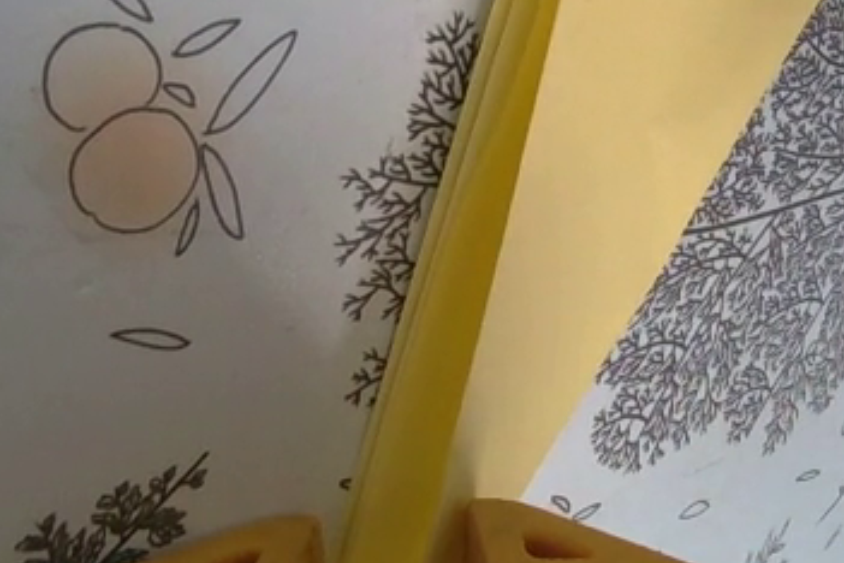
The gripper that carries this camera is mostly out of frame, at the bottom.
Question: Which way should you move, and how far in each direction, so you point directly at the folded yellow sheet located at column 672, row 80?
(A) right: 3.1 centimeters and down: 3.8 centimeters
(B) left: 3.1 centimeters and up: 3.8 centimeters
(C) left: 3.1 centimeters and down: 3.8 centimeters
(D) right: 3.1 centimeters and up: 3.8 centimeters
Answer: D

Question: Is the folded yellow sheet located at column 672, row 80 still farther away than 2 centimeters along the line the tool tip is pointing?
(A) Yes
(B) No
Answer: A

